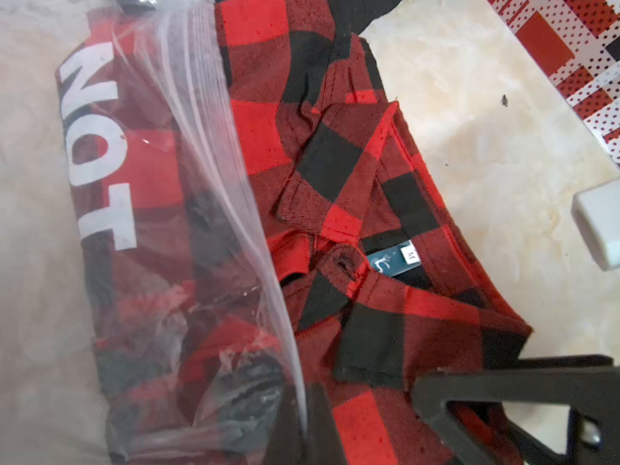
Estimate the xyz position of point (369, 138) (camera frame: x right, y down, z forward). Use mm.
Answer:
(37, -56, 190)

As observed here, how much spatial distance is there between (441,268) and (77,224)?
216 mm

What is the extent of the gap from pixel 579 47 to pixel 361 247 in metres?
0.367

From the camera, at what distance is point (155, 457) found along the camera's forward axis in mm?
142

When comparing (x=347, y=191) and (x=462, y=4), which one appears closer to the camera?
(x=347, y=191)

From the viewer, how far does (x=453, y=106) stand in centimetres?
26.5

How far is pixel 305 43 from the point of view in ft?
0.633

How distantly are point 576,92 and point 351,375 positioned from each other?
1.375ft

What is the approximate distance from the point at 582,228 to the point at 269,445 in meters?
0.153

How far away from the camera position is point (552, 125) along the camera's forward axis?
0.288 m

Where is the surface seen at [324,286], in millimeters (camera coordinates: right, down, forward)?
(8, 28, 167)

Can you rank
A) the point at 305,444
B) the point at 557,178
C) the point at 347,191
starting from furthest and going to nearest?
1. the point at 557,178
2. the point at 347,191
3. the point at 305,444

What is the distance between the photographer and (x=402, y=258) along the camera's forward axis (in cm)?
19.0

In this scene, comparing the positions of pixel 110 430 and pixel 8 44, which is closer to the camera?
pixel 110 430

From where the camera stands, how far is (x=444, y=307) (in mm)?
169

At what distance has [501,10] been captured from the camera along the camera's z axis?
1.263 ft

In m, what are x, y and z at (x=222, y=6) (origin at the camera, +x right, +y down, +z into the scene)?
(-0.054, -0.131, 0.182)

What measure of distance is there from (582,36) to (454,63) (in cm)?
18.2

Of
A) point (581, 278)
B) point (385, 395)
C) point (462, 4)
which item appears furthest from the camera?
point (462, 4)

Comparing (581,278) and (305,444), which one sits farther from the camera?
(581,278)

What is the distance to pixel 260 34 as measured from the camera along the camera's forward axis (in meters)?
0.185

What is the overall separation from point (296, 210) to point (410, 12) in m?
0.241

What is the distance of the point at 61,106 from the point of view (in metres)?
0.167
